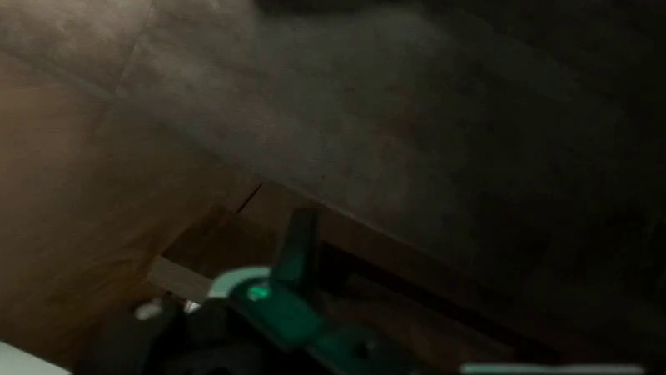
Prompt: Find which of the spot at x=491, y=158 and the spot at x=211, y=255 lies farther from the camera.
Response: the spot at x=491, y=158

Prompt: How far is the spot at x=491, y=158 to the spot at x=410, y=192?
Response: roughly 0.19 m

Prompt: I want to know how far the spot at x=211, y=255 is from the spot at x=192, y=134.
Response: roughly 0.91 m

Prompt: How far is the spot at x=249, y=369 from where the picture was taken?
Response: roughly 0.12 m

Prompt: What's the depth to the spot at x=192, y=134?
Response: roughly 1.33 m

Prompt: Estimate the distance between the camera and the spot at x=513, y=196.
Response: roughly 1.32 m

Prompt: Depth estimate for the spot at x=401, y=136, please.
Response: roughly 1.30 m

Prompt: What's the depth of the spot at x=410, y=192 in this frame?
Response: roughly 1.33 m

